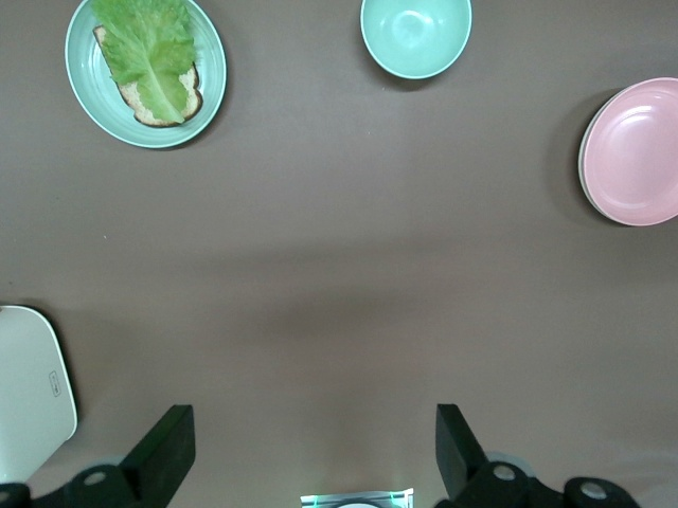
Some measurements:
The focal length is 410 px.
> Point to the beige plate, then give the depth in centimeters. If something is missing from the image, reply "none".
none
